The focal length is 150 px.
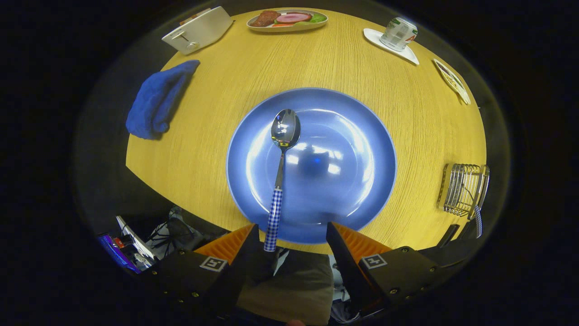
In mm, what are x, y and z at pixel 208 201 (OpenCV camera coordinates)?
(-133, 59, 204)

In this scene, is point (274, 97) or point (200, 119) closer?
point (274, 97)

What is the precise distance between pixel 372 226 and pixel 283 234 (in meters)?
0.13

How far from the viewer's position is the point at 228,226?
204 millimetres

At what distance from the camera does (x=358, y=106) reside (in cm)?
15.5

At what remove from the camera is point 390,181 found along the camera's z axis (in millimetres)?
152

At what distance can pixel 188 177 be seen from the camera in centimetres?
20.6

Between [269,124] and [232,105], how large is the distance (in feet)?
0.26

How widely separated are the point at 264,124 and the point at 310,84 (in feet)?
0.32

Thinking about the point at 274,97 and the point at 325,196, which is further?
the point at 325,196

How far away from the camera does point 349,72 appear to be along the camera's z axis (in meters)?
0.17

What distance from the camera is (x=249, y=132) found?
17.0 cm

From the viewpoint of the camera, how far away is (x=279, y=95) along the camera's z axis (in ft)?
0.52

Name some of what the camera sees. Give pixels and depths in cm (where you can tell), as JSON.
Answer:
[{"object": "open wire cutlery holder", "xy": [464, 188]}, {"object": "round yellow wood-grain table", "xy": [217, 90], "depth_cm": 19.4}, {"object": "glossy round blue plate", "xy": [357, 136], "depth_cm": 17.2}, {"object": "blue-and-white checked handle", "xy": [274, 216], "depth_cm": 14.9}]

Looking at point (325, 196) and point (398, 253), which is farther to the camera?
point (325, 196)

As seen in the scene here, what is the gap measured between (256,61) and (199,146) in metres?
0.19

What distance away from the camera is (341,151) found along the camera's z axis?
6.97 inches

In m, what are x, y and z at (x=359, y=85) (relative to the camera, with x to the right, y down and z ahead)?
(0.102, -0.145, 0.175)
